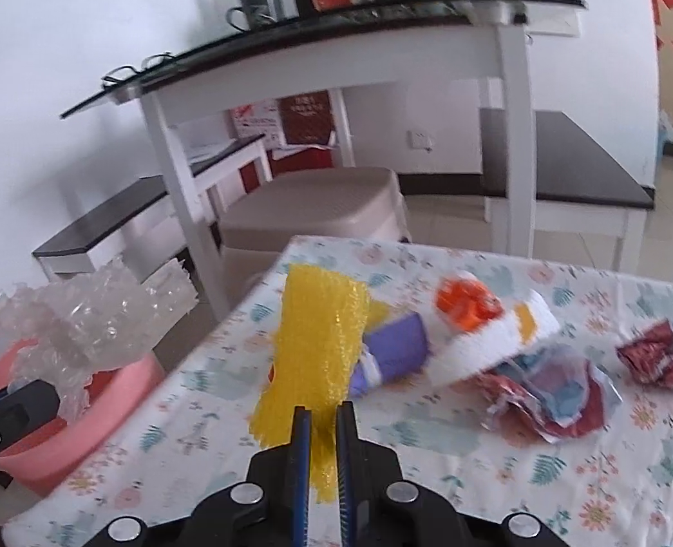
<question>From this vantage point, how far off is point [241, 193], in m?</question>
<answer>~1.892 m.</answer>
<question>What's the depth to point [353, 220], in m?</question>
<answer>~0.561 m.</answer>
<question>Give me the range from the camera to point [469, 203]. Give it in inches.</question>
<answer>~66.4 in.</answer>
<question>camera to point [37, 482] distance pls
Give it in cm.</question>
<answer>~21.8 cm.</answer>
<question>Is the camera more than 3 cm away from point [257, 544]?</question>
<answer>Yes.</answer>
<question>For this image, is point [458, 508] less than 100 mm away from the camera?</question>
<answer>No.</answer>
